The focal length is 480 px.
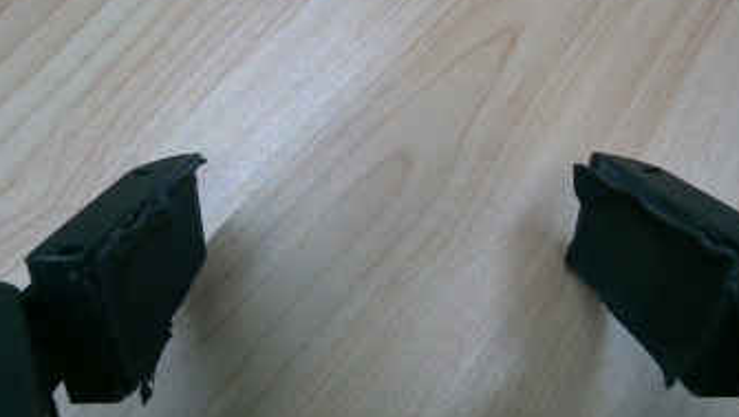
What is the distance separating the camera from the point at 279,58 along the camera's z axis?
0.121m

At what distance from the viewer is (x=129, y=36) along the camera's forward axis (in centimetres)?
12.2

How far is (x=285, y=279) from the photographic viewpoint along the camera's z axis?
9.9 centimetres

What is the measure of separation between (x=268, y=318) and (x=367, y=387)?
0.077ft

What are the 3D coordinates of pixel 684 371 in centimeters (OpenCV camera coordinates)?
(4.7, 2.4, 7.2)

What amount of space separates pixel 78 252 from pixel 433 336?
64 millimetres

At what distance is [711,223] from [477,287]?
0.043m

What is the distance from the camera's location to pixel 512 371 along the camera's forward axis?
9.3cm

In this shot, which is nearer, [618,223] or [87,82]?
[618,223]

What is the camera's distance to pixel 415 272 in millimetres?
100

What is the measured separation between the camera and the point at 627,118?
0.383ft

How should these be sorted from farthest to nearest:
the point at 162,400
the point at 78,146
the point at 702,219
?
the point at 78,146, the point at 162,400, the point at 702,219

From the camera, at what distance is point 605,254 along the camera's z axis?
86 mm

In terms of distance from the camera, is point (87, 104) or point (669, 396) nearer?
point (669, 396)

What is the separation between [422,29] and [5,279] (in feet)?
0.369

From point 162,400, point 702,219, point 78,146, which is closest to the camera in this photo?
point 702,219

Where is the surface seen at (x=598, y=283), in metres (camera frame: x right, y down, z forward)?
(0.042, 0.014, 0.088)

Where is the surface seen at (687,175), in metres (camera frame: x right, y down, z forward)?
(0.073, -0.008, 0.111)

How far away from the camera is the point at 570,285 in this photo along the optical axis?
100 millimetres

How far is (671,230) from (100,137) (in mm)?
117

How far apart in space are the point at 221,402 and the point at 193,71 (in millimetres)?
78

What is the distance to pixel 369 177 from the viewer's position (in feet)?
0.356

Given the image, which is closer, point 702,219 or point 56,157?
point 702,219
